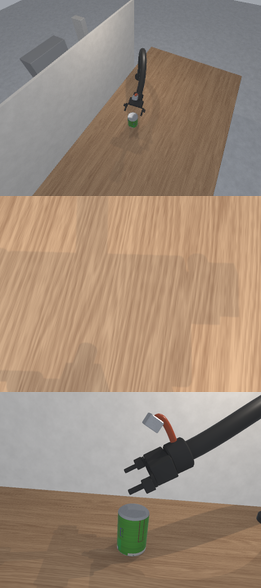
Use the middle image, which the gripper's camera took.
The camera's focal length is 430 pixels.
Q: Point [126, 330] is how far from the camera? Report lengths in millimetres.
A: 332 mm
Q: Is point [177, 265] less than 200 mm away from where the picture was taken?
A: no
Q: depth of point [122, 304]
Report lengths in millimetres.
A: 344 mm
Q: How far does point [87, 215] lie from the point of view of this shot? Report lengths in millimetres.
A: 390 mm
